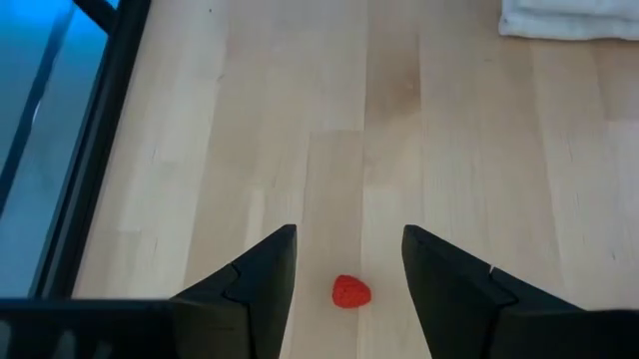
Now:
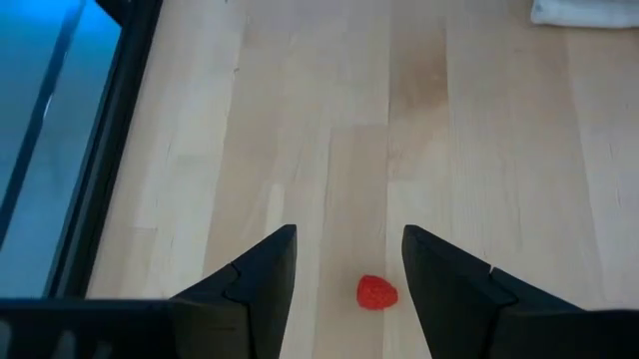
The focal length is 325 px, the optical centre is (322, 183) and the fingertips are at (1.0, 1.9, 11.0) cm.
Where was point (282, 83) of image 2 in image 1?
[263, 90]
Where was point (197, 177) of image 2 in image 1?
[181, 181]
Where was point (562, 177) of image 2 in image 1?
[526, 181]
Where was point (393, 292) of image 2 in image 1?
[366, 292]
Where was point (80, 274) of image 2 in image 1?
[65, 276]
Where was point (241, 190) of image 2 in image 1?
[223, 195]
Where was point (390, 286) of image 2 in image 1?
[364, 286]
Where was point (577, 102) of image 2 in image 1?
[541, 110]
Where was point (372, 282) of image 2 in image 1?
[346, 282]
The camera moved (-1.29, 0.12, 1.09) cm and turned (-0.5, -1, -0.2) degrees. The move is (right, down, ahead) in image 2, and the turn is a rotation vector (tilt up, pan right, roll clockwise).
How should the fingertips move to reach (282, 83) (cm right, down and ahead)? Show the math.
Same point in image 1: (263, 90)
Lens distortion: small
With the camera's turn undone = (263, 90) rotated by (0.5, 1, 0.2) degrees = (269, 87)
Disparity in x = 269 - 282 = -13 px
Pixels from centre = 269 - 322 = -53 px
Depth = (focal length · move right - pixels from centre · move ahead) / disparity = (325 · (-1.29) - (-53) · 1.09) / (-13) = (-419.25 - (-57.77)) / (-13) = -361.48 / (-13) = 27.8 cm
Right of the camera = (x - centre x) · depth / focal length = (282 - 322) · 27.8 / 325 = -3.4 cm
Down from the camera = (y - centre y) · depth / focal length = (83 - 183) · 27.8 / 325 = -8.6 cm
From the fingertips = (right, down, depth) - fingertips = (-3.4, -8.6, 27.8) - (1.0, 1.9, 11.0) = (-4.4, -10.5, 16.8) cm
If I closed now, would that point be between the fingertips? no
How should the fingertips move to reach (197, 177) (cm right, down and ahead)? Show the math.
Same point in image 1: (181, 181)
Lens distortion: small
With the camera's turn undone = (181, 181) rotated by (0.5, 1, 0.2) degrees = (188, 178)
Disparity in x = 188 - 197 = -9 px, too small to triangulate
Estimated depth ≈ 27.4 cm
Right of the camera = (x - centre x) · depth / focal length = (197 - 322) · 27.4 / 325 = -10.5 cm
Down from the camera = (y - centre y) · depth / focal length = (177 - 183) · 27.4 / 325 = -0.5 cm
From the fingertips = (right, down, depth) - fingertips = (-10.5, -0.5, 27.4) - (1.0, 1.9, 11.0) = (-11.5, -2.4, 16.4) cm
If I closed now, would that point be between the fingertips? no
